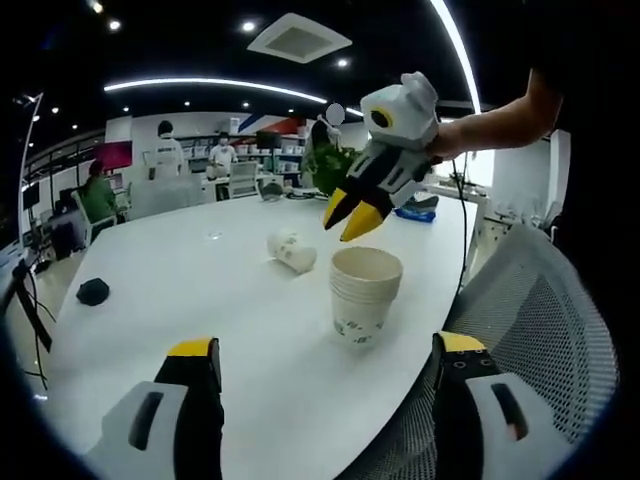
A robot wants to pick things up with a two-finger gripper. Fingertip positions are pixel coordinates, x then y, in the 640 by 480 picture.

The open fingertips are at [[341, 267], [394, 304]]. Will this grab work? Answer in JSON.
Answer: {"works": false, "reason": "blocked"}

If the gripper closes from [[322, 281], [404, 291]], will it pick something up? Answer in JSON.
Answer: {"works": true}

